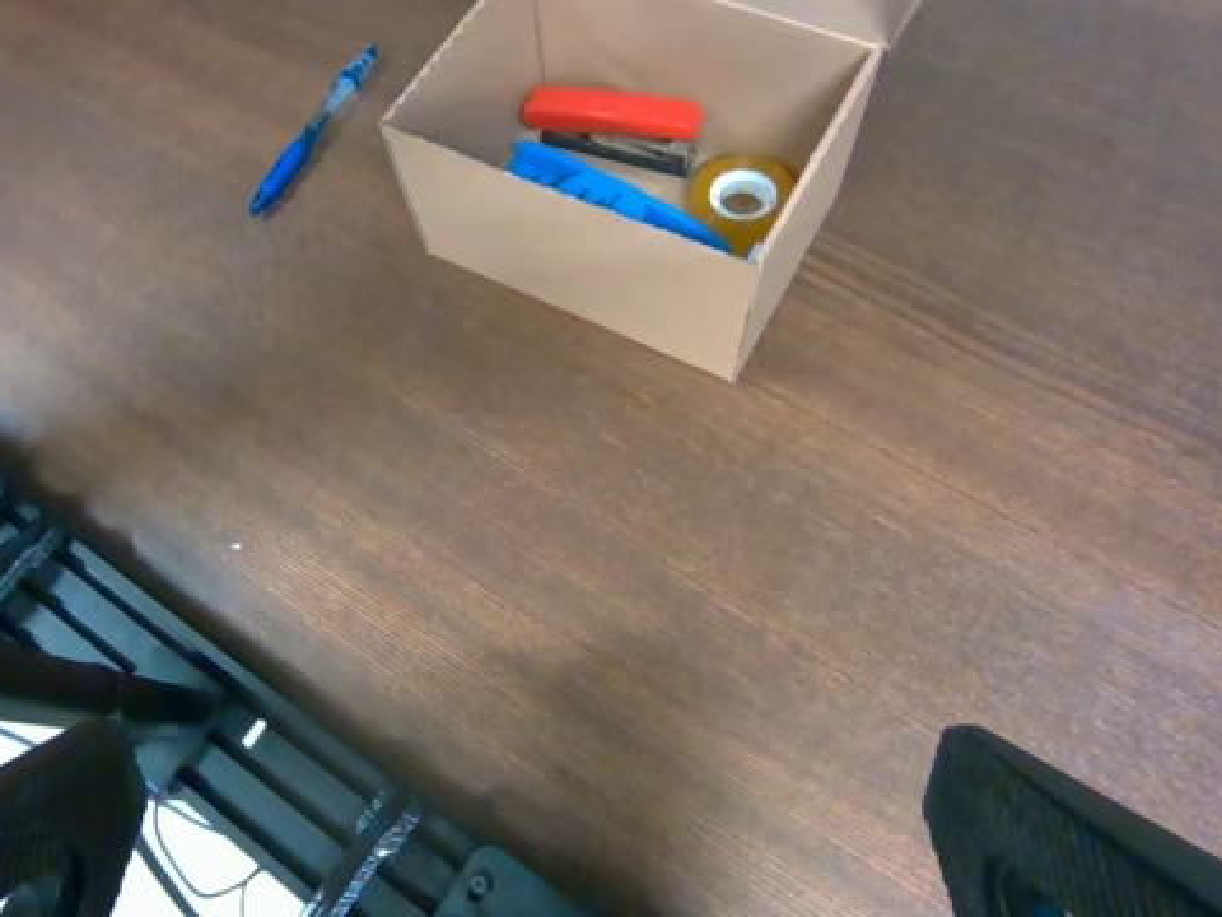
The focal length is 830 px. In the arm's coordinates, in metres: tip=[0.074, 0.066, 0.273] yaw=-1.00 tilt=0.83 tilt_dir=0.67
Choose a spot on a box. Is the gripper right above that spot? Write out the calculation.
Box: pixel (775, 59)
Where the gripper would land: (609, 792)
Gap right in the image ≈ 0.094 m
Gap up in the image ≈ 0.333 m
Image right, in the arm's axes = (cos(yaw), sin(yaw)) = (cos(-1.00), sin(-1.00)) = (0.540, -0.841)
Image up, in the arm's axes = (-sin(yaw), cos(yaw)) = (0.841, 0.540)
Move = gap right · image right + gap up · image up = 0.094 · (0.540, -0.841) + 0.333 · (0.841, 0.540) = (0.331, 0.101) m
New position = tip + move = (0.074, 0.066) + (0.331, 0.101) = (0.405, 0.167) m
Distance to move = √(0.331² + 0.101²) = 0.346 m
Lined up (within 0.02 m)? 0.346 ≥ 0.02, so no
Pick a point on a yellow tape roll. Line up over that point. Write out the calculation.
Yellow tape roll: pixel (739, 192)
Where the gripper would land: (609, 792)
Gap right in the image ≈ 0.081 m
Gap up in the image ≈ 0.308 m
Image right, in the arm's axes = (cos(yaw), sin(yaw)) = (cos(-1.00), sin(-1.00)) = (0.540, -0.841)
Image up, in the arm's axes = (-sin(yaw), cos(yaw)) = (0.841, 0.540)
Move = gap right · image right + gap up · image up = 0.081 · (0.540, -0.841) + 0.308 · (0.841, 0.540) = (0.303, 0.098) m
New position = tip + move = (0.074, 0.066) + (0.303, 0.098) = (0.377, 0.164) m
Distance to move = √(0.303² + 0.098²) = 0.318 m
Already lined up (within 0.02 m)? 0.318 ≥ 0.02, so no
